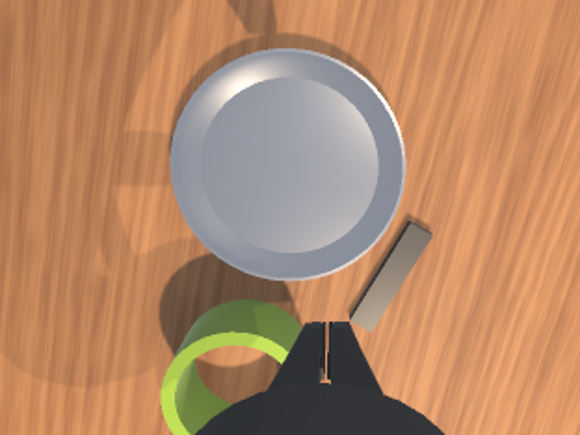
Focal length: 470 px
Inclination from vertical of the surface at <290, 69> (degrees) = 61
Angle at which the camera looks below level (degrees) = 75
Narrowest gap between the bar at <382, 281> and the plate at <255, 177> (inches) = 0.6
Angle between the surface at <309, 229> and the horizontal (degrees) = 0
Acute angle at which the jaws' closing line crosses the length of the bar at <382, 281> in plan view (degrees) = 59
